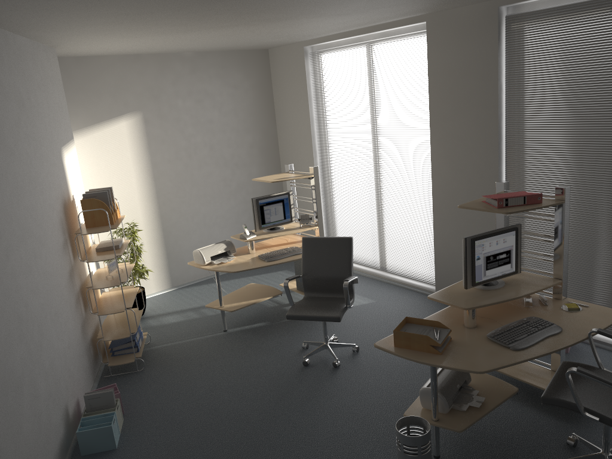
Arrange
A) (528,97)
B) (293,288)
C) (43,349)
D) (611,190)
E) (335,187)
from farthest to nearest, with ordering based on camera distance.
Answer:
(335,187) → (293,288) → (528,97) → (611,190) → (43,349)

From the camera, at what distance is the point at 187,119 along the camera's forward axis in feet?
22.4

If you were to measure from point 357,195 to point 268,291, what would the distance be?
5.87 feet

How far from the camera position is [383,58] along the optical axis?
5.89 meters

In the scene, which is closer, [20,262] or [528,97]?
[20,262]

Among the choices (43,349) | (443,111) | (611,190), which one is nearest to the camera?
(43,349)

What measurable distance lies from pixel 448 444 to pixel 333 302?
5.34 feet

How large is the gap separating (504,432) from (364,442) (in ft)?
3.12

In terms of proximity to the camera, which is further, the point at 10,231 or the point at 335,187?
the point at 335,187

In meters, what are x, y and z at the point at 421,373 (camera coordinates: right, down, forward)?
(0.97, 1.21, 4.44)

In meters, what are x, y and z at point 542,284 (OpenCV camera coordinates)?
(1.68, 0.39, 3.77)

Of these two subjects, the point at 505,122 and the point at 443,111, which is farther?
the point at 443,111

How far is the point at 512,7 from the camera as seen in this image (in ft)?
15.4

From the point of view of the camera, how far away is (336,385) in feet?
14.4

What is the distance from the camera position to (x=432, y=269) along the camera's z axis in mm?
6029

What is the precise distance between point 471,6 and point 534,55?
763 mm

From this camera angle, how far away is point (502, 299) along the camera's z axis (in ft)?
11.8

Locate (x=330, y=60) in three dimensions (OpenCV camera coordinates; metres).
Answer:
(0.32, -2.15, 6.74)

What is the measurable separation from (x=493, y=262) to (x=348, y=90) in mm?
3568

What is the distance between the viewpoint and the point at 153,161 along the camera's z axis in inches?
261

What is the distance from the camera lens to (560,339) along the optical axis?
331cm

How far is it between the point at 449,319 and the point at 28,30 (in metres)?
3.67

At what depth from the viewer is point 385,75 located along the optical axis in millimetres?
6079
